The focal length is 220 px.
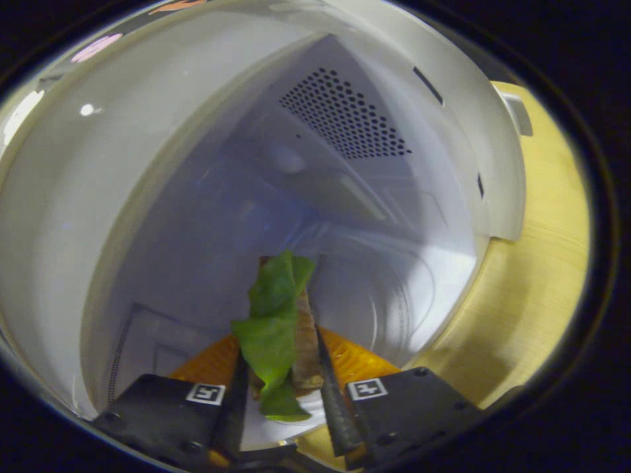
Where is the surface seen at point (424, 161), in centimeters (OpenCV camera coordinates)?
(5.6, -4.2, 8.9)

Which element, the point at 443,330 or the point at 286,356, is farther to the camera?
the point at 443,330

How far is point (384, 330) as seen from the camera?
0.531ft

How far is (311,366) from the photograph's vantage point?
0.09 m

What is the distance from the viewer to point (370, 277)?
0.20 meters

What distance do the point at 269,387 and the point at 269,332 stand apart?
1.32 inches

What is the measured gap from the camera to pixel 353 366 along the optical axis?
0.08 metres

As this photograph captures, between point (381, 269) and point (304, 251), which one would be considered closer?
point (381, 269)

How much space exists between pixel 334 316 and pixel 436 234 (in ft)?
0.43

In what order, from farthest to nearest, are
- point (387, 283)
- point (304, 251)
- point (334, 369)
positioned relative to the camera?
point (304, 251)
point (387, 283)
point (334, 369)

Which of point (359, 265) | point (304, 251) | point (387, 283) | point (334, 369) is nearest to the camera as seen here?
point (334, 369)

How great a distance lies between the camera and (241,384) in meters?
0.06

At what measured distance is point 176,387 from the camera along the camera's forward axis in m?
0.04

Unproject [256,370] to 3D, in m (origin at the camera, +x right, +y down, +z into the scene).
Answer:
(-0.024, 0.072, 0.078)

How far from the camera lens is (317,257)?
24.3 centimetres

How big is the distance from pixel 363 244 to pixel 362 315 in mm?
80

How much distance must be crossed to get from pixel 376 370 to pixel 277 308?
64mm

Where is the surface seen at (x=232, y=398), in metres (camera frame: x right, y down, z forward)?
(-0.026, 0.068, 0.051)

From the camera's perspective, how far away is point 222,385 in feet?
0.19

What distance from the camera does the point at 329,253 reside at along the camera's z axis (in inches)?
9.28

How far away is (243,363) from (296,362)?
0.087ft

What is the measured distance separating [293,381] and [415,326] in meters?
0.11

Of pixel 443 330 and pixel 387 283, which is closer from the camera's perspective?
pixel 443 330
